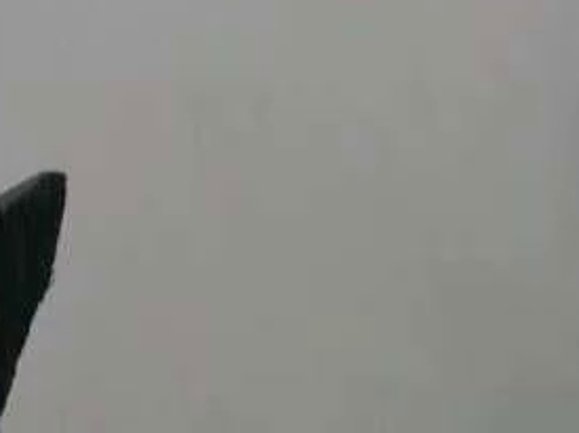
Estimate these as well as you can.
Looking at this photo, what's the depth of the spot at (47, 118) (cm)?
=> approx. 53.9 centimeters
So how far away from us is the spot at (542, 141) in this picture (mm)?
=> approx. 494 millimeters
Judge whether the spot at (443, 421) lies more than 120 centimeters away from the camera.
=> nope
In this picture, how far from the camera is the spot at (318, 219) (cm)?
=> approx. 51.8 centimeters
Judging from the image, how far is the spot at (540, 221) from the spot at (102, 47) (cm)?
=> approx. 34.5 centimeters
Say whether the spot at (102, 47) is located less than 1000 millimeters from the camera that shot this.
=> yep
